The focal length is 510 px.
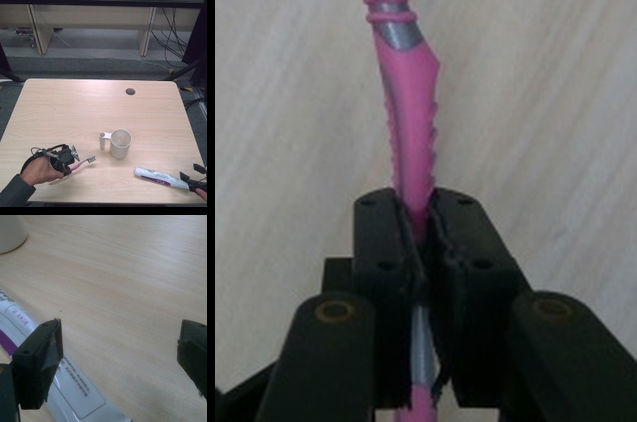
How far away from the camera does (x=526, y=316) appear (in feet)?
0.237

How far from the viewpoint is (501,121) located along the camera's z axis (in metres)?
0.128

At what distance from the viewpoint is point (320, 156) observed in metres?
0.125

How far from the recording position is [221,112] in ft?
0.398

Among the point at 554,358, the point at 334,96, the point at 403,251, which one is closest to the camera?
the point at 554,358

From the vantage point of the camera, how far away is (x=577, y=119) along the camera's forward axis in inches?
5.08

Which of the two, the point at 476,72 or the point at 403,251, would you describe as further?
the point at 476,72

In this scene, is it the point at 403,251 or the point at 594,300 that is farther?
the point at 594,300

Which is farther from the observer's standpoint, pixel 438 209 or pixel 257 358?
pixel 257 358

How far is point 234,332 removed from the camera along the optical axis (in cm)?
12.9

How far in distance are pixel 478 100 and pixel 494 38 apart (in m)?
0.016

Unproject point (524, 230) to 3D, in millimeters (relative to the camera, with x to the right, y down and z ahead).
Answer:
(25, 5, 132)

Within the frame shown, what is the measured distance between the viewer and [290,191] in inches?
4.94

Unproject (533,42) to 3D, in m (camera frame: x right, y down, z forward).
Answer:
(0.026, -0.041, 0.126)

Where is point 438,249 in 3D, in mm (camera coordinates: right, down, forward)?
(2, 7, 89)

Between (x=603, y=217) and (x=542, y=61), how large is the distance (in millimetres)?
42

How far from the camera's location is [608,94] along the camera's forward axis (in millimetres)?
129

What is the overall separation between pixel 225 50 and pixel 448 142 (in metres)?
0.060

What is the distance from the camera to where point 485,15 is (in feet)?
0.407

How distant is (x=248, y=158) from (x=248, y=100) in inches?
0.57

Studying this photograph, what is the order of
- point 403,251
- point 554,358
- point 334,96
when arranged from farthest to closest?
point 334,96 > point 403,251 > point 554,358

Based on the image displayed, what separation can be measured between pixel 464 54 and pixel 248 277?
0.079 m

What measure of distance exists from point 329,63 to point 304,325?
76mm
